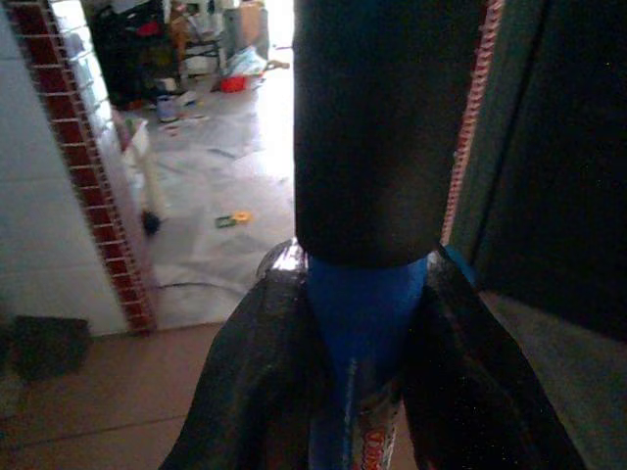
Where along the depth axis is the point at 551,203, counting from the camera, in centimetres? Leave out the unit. 95.6
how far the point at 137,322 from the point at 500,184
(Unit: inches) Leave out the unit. 39.1
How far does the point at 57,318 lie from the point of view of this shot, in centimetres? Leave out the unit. 95.9
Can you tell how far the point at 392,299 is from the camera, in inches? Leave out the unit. 2.5
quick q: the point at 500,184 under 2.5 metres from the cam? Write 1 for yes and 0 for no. 1
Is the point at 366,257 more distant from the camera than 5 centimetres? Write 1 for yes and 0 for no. 1
